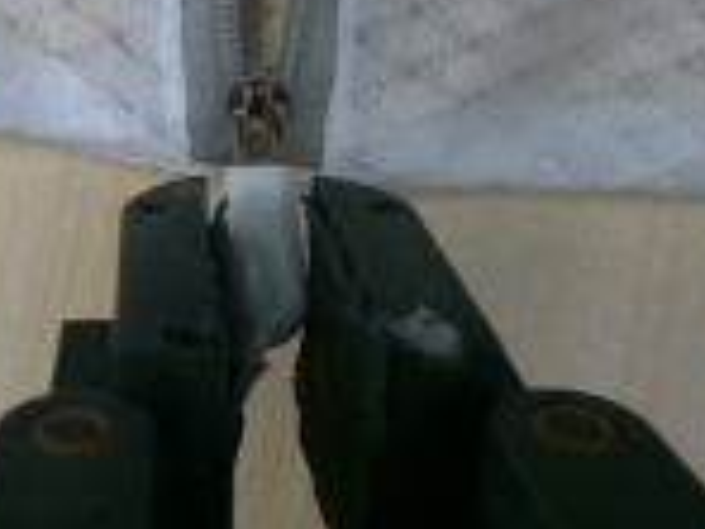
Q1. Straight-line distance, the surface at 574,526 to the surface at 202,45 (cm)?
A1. 7.6

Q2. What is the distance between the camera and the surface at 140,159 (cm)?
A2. 12.6

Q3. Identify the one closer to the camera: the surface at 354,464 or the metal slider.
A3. surface at 354,464

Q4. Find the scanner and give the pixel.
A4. Scanner not visible.

